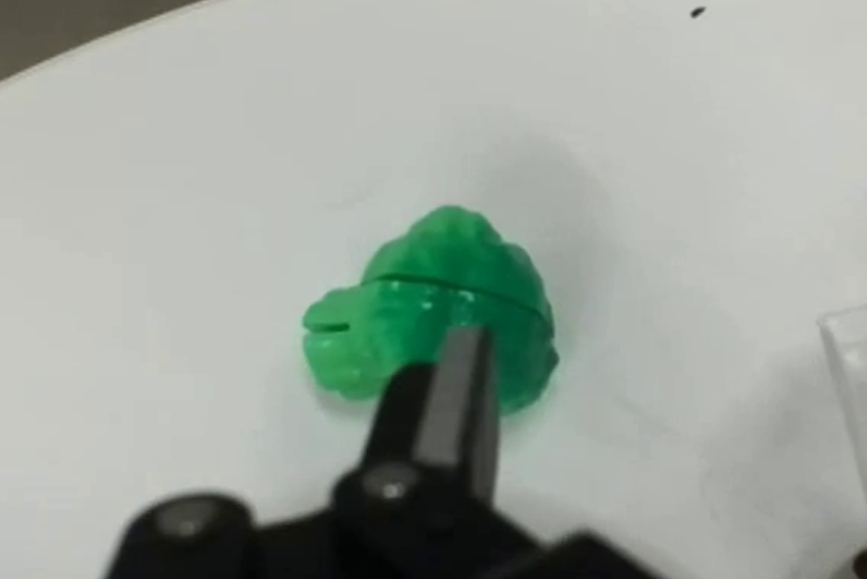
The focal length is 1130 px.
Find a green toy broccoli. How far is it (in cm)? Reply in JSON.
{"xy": [442, 292], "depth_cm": 25.4}
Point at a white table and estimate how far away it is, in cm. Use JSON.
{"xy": [143, 257], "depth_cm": 32.6}
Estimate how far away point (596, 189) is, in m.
0.31
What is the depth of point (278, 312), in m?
0.32
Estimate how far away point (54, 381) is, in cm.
32.1
